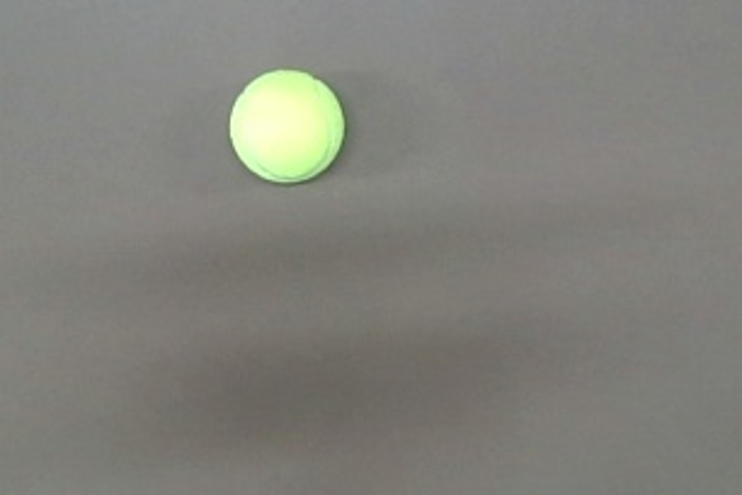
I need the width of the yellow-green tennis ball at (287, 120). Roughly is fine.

6 cm

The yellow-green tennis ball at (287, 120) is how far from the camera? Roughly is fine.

53 cm

